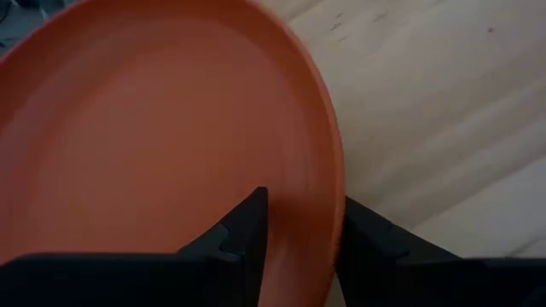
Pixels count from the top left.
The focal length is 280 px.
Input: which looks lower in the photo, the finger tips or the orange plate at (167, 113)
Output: the finger tips
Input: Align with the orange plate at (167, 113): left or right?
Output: left
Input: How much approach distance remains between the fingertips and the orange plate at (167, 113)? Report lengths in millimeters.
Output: 36
